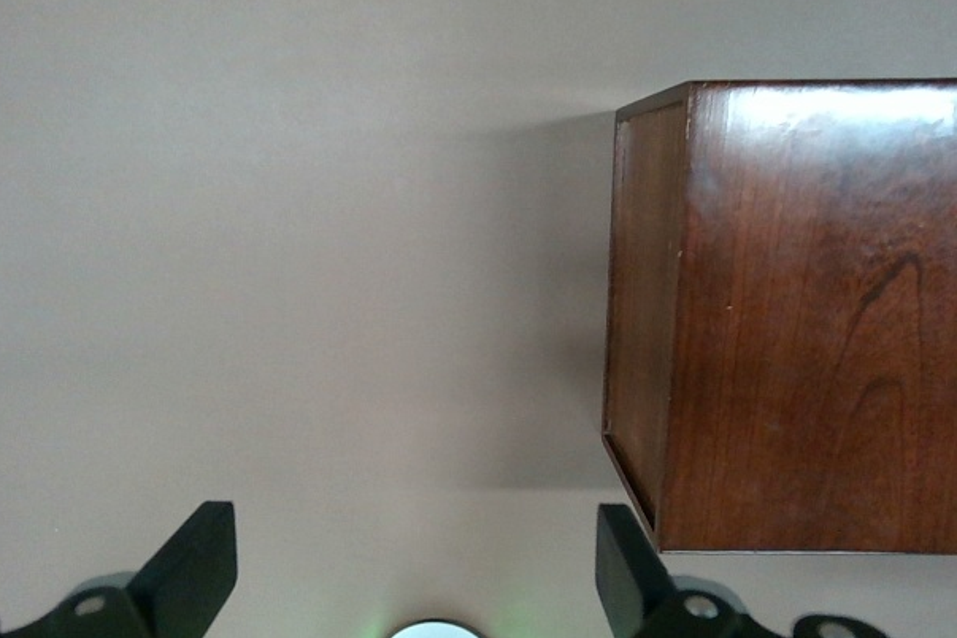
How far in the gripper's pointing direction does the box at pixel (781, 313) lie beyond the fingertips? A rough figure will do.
27 cm
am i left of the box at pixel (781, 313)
yes
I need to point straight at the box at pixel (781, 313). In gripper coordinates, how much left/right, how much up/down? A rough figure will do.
right: 24 cm, then up: 3 cm
